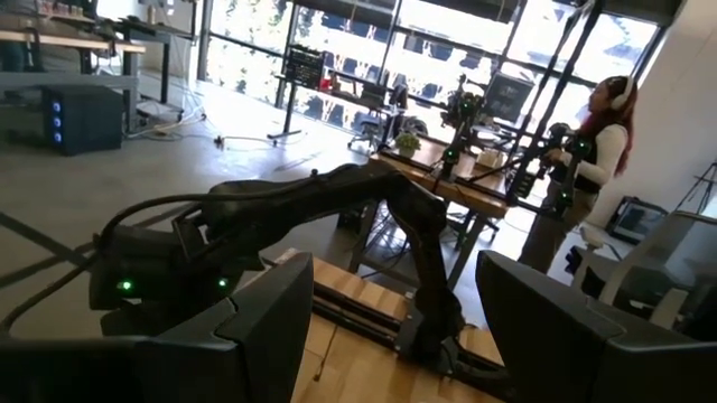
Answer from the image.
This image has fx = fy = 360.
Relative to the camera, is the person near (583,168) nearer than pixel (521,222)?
yep
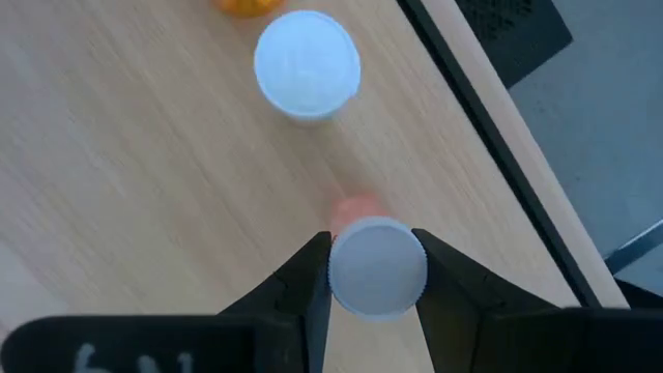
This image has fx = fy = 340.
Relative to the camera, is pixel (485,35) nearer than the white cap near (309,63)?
nope
